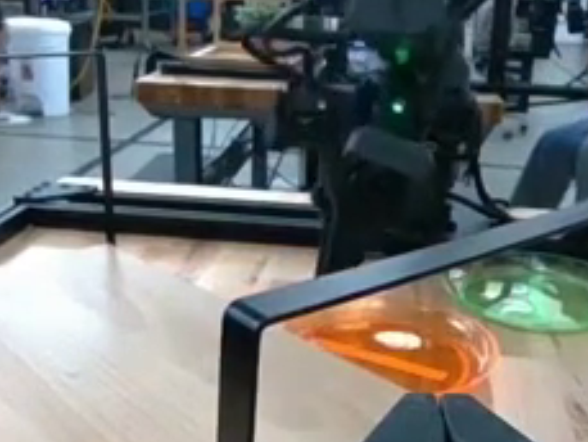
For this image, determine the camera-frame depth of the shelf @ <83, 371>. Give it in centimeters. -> Approximately 42.5 cm.
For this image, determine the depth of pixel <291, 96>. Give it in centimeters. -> Approximately 56.8 cm.
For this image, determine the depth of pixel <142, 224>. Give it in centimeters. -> Approximately 79.3 cm.
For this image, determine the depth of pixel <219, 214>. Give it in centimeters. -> Approximately 80.9 cm.
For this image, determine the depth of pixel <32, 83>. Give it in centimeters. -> Approximately 531.7 cm.
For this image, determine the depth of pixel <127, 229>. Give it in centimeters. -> Approximately 79.4 cm.
